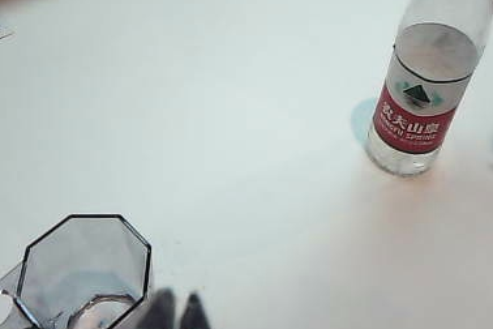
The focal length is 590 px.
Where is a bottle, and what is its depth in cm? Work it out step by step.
Pixel: (444, 25)
Endpoints: (397, 37), (473, 67)
Span in pixels = √((473 - 397)² + (67 - 37)²) = 82 px
Actual span ≈ 5.9 cm
Depth = focal length · actual span / span in pixels = 590 · 5.9 / 82 = 42.5 cm
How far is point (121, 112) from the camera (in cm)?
57.9
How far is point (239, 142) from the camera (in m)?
0.557
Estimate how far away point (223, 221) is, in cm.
50.0
